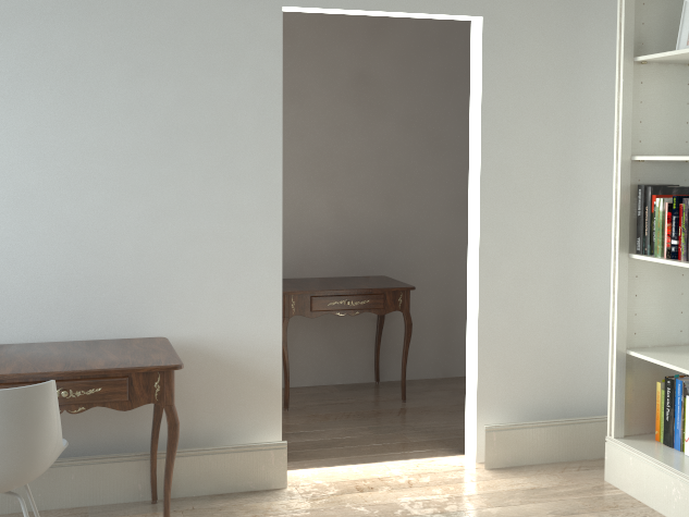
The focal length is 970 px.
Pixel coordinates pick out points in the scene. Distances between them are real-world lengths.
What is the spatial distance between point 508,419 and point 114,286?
187 cm

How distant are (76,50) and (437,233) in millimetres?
2860

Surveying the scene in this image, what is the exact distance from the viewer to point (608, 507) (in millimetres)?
3870

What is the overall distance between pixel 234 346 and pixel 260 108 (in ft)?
3.27

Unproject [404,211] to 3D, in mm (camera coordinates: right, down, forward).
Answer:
(368, -289, 5927)

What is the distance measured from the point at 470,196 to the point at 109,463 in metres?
1.94

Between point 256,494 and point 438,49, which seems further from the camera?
point 438,49

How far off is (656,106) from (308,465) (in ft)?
7.15

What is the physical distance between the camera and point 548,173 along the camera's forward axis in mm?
4383

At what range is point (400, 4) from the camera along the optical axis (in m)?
4.10

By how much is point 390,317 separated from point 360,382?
0.44 meters

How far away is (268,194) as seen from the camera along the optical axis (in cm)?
402

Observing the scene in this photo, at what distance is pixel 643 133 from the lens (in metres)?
4.05

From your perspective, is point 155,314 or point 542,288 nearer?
point 155,314

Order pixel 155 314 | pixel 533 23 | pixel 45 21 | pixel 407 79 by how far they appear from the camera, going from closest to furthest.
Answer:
pixel 45 21 → pixel 155 314 → pixel 533 23 → pixel 407 79

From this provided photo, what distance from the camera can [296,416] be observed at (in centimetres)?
518

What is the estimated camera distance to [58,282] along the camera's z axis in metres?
3.81

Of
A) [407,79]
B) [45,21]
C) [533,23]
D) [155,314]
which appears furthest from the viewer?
[407,79]

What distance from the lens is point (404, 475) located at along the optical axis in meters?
4.24

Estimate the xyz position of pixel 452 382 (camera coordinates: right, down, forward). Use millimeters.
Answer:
(663, 762, 5981)

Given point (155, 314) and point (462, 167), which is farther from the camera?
point (462, 167)

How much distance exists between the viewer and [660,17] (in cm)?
402

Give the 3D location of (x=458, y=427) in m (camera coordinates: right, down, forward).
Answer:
(0.59, 0.86, 5.00)
